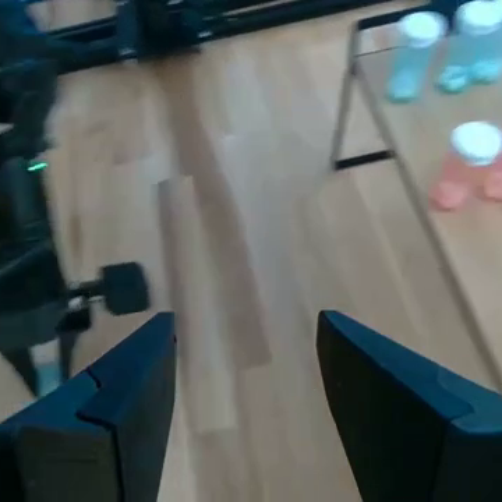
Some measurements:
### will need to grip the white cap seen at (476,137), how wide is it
2.8cm

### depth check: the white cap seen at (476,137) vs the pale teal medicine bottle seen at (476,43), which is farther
The pale teal medicine bottle

